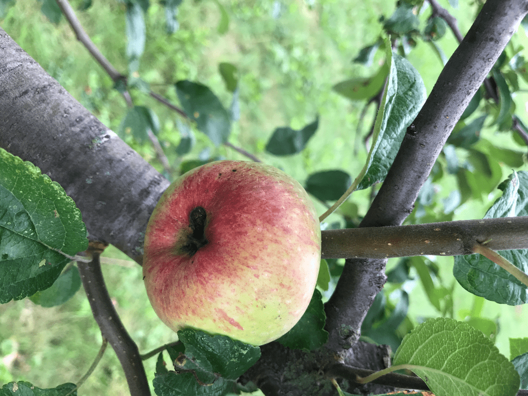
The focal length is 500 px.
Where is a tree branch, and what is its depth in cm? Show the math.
Location: (113, 326)
Edges: (84, 263), (144, 395)
Size in pixels = √((144 − 84)² + (395 − 263)²) = 145 px
Actual size ≈ 6.9 cm
Depth = focal length × actual size / size in pixels = 500 × 6.9 / 145 = 23.8 cm
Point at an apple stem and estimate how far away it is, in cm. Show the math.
Location: (197, 231)
Edges: (192, 256), (200, 206)
Size in pixels = √((200 − 192)² + (256 − 206)²) = 51 px
Actual size ≈ 2.2 cm
Depth = focal length × actual size / size in pixels = 500 × 2.2 / 51 = 21.6 cm
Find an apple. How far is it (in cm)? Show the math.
Location: (233, 251)
Edges: (191, 327), (279, 170)
Size in pixels = √((279 − 191)² + (327 − 170)²) = 180 px
Actual size ≈ 7.3 cm
Depth = focal length × actual size / size in pixels = 500 × 7.3 / 180 = 20.3 cm
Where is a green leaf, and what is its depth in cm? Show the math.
Location: (395, 118)
Edges: (369, 186), (412, 65)
Size in pixels = √((412 − 369)² + (186 − 65)²) = 128 px
Actual size ≈ 5.7 cm
Depth = focal length × actual size / size in pixels = 500 × 5.7 / 128 = 22.3 cm
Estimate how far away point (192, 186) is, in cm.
21.7
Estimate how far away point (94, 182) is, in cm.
22.1
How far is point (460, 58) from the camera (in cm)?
19.8
